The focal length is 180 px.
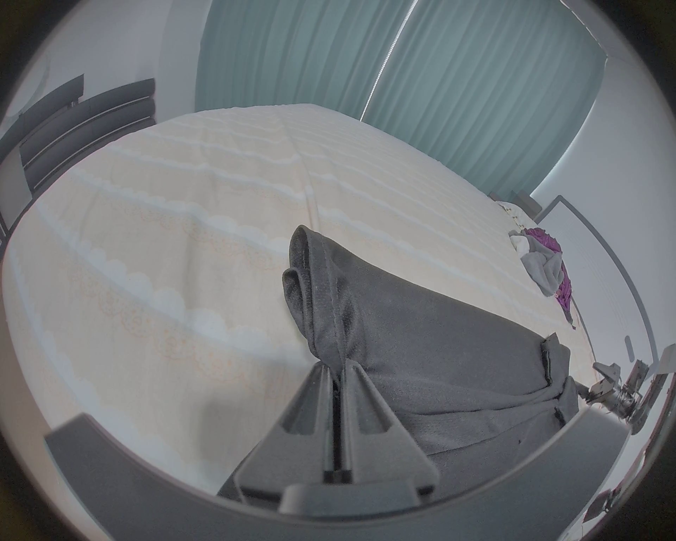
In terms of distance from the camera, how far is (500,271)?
286 millimetres

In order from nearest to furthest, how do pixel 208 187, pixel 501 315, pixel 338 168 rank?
pixel 208 187, pixel 501 315, pixel 338 168

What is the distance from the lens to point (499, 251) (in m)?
0.354

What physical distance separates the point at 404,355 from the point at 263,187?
20.6 cm

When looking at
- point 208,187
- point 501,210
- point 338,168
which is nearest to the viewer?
point 208,187

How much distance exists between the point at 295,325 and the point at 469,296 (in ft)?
0.686

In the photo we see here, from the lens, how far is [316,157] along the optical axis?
277 millimetres

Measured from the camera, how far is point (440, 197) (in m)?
0.399

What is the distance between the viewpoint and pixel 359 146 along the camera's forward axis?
425 millimetres

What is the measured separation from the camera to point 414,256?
19.8 centimetres

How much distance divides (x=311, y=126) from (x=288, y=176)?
357 mm

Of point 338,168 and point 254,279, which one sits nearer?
point 254,279

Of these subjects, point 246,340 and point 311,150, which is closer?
point 246,340

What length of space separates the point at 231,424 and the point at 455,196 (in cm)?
67.5

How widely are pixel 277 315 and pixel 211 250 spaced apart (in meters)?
0.069

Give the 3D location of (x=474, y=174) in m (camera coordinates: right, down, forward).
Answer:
(1.171, -0.829, 1.221)

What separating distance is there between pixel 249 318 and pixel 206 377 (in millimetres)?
40

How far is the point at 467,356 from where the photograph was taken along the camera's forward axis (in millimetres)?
142

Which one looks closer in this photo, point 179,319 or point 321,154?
point 179,319

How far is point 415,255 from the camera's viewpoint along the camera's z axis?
20.1 centimetres

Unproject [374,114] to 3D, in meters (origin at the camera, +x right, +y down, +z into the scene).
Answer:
(0.275, -1.168, 1.087)

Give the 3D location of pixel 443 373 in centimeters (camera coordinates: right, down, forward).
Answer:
(8.7, 8.5, 12.6)

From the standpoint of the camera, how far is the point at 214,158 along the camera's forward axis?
0.186 m
